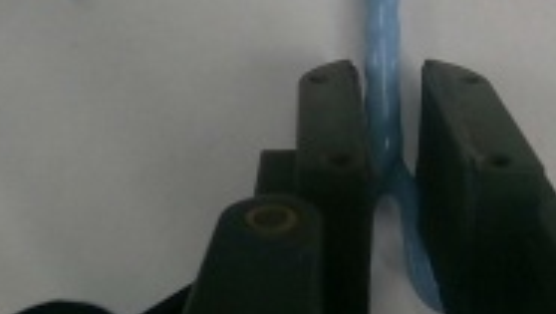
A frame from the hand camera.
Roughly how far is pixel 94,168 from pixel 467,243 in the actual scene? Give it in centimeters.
They're about 7.1 centimeters apart.

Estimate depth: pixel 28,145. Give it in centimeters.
Depth: 11.9 centimeters.

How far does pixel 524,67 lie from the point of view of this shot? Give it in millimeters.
109 millimeters or so.

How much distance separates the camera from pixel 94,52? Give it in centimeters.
It's roughly 11.7 centimeters from the lens.

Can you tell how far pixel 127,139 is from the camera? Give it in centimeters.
Estimated at 11.7 centimeters.

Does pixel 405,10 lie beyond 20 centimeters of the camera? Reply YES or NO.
NO

